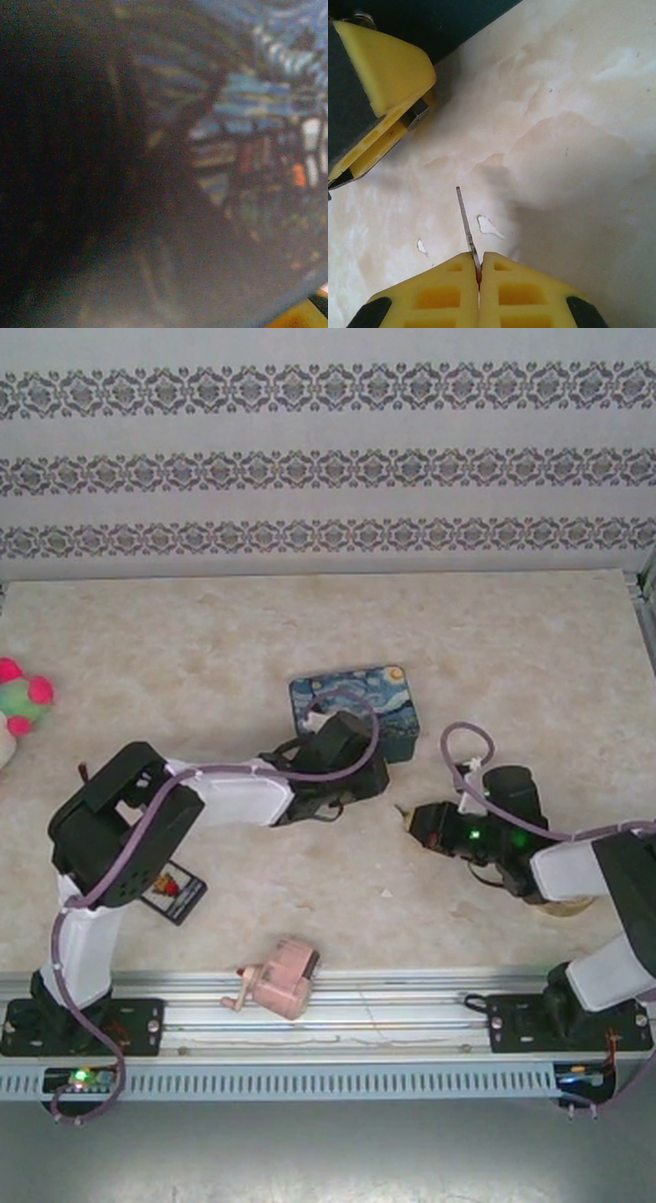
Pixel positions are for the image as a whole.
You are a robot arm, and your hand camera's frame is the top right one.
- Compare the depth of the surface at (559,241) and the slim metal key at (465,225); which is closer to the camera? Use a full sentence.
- Of the surface at (559,241) and the slim metal key at (465,225), the camera is closer to the surface at (559,241).
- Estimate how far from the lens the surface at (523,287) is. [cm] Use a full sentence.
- The distance between the lens and the surface at (523,287) is 7 cm.
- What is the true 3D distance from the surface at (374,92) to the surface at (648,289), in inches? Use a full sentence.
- Taking depth into account, the surface at (374,92) and the surface at (648,289) are 4 in apart.
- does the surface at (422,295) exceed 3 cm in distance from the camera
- yes
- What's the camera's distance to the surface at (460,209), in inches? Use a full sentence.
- The surface at (460,209) has a depth from the camera of 5 in.
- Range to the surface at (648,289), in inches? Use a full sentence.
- Measured from the camera, the surface at (648,289) is 3 in away.
